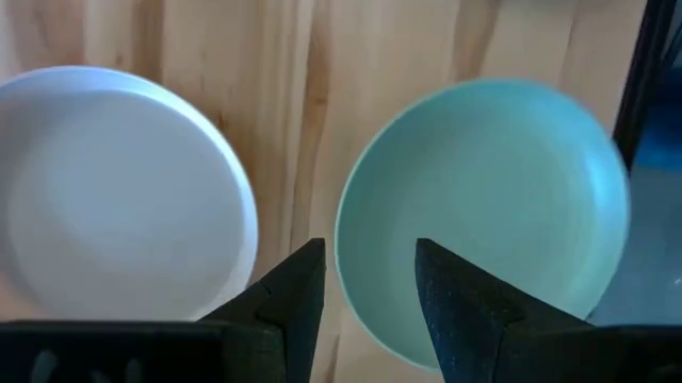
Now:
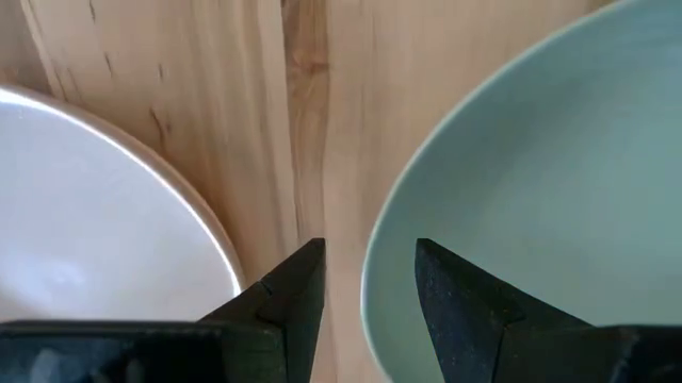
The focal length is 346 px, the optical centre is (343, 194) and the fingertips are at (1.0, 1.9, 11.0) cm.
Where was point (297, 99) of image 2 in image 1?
[307, 118]
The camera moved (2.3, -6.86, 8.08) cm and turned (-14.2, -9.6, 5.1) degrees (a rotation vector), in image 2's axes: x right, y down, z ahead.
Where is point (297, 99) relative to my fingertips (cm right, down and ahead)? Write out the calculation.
Match in image 1: (307, 118)
Lens distortion: small
Corrected for the turn = (307, 118) rotated by (14.2, 9.6, -5.1) degrees = (353, 23)
Parallax in y = 23 − 99 = -76 px
Pixels from centre = 23 − 194 = -171 px
Depth = (focal length × move down − pixels from centre × move ahead) / parallax = (346 × (-6.86) − (-171) × 8.08) / (-76) = (-2373.56 − (-1381.68)) / (-76) = -991.88 / (-76) = 13.1 cm
Right of the camera = (x − centre x) × depth / focal length = (297 − 343) × 13.1 / 346 = -1.7 cm
Down from the camera = (y − centre y) × depth / focal length = (99 − 194) × 13.1 / 346 = -3.6 cm
From the fingertips = (right, down, depth) − fingertips = (-1.7, -3.6, 13.1) − (1.0, 1.9, 11.0) = (-2.7, -5.5, 2.1) cm
If I closed now, would that point be between the fingertips? no
